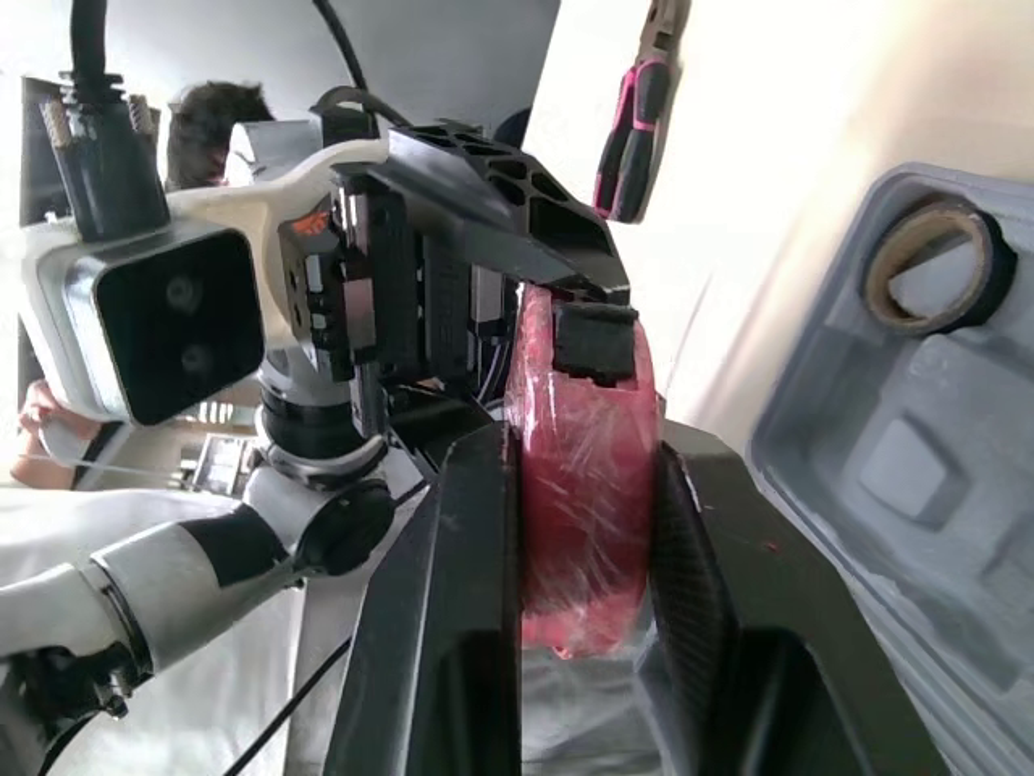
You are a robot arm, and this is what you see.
Depth to the black tape roll at (939, 222), please. Answer in a sentence.
Answer: The range from the camera to the black tape roll at (939, 222) is 7.7 in.
The black tape roll at (939, 222) — how wide is it in reality? Answer in a sentence.
Answer: To fit around the black tape roll at (939, 222), the fingers should spread 1.7 in.
